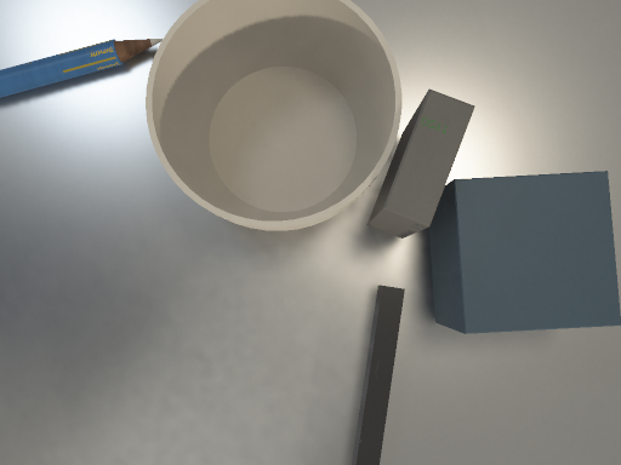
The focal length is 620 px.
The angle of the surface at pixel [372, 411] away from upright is 90 deg.
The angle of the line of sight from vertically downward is 4 deg.
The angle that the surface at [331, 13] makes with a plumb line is 2 deg.
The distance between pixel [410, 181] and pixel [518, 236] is 47 millimeters.
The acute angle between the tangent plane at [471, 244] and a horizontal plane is 0 deg.
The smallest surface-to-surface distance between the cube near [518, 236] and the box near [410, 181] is 4 millimeters.
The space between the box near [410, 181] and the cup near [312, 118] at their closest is 4 millimeters.
